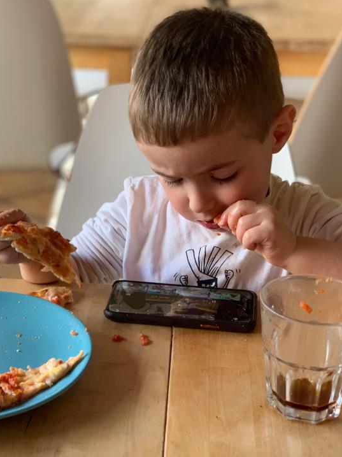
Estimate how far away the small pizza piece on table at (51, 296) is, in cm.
96.2
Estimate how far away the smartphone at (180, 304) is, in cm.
90.9
